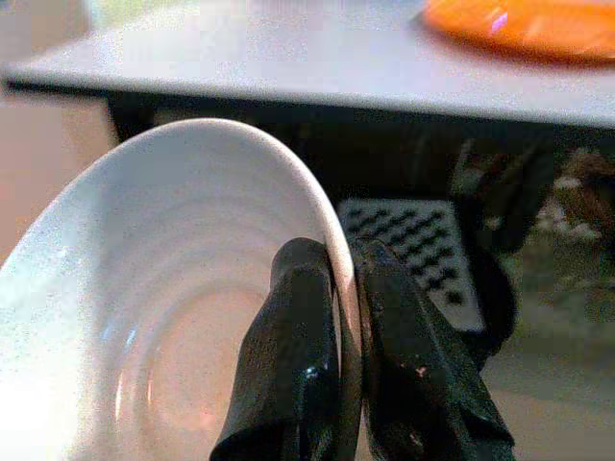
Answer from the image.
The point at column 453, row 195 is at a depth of 94 centimeters.
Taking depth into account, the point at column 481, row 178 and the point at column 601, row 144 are 93 centimeters apart.
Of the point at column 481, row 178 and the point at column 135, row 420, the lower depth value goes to the point at column 135, row 420.
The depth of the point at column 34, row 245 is 15 centimeters.
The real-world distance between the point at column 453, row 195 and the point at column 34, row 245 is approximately 92 centimeters.
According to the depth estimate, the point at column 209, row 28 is 38 centimeters from the camera.
